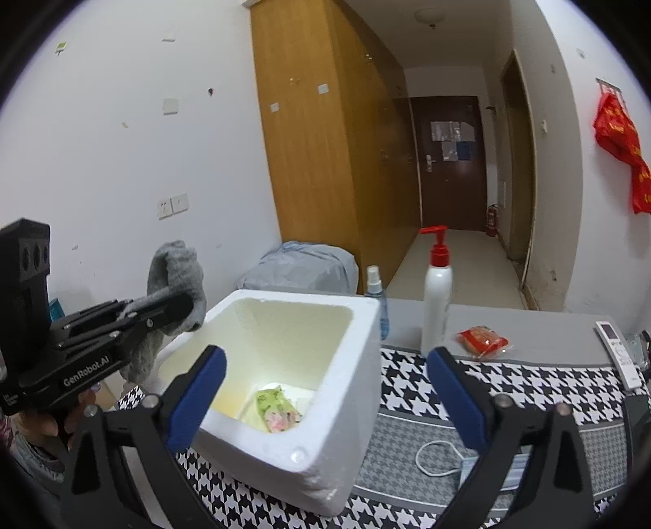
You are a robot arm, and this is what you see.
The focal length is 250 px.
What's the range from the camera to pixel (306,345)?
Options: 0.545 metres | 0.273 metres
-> 0.273 metres
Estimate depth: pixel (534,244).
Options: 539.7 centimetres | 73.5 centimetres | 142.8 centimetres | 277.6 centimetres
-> 142.8 centimetres
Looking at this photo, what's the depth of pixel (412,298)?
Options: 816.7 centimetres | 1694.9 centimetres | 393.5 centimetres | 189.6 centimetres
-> 189.6 centimetres
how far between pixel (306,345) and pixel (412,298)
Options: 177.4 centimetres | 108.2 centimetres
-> 177.4 centimetres
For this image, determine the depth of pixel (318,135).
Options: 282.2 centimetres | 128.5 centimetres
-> 128.5 centimetres
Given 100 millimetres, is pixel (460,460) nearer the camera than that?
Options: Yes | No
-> No
